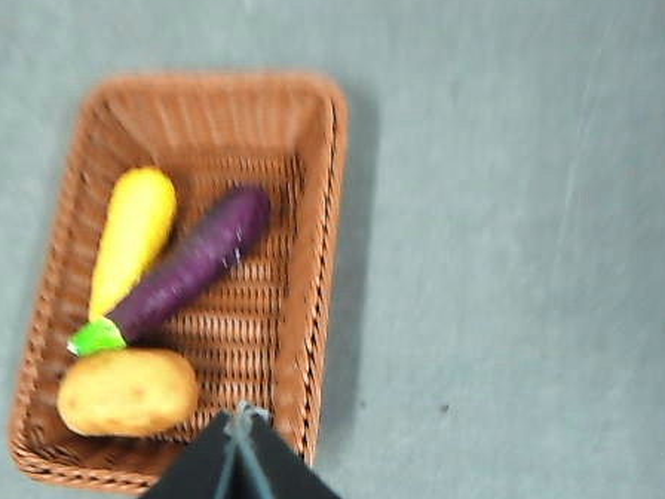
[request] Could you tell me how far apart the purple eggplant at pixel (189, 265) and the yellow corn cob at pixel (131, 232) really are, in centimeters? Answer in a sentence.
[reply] The yellow corn cob at pixel (131, 232) lies at a distance from the purple eggplant at pixel (189, 265) of about 5.3cm.
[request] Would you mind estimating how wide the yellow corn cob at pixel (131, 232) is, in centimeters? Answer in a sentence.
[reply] The true width of the yellow corn cob at pixel (131, 232) is 4.3cm.
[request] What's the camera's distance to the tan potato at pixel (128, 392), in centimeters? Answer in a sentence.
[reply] From where the picture was taken, the tan potato at pixel (128, 392) is about 40.9cm away.
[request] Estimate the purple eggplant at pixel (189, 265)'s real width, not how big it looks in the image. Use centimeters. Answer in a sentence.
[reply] The estimated width of the purple eggplant at pixel (189, 265) is 3.3cm.
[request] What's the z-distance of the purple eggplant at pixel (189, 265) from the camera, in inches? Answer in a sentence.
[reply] The purple eggplant at pixel (189, 265) has a depth from the camera of 16.9in.
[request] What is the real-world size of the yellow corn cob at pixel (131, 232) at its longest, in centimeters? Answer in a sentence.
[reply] A ruler laid along the yellow corn cob at pixel (131, 232) would read about 9.6cm.
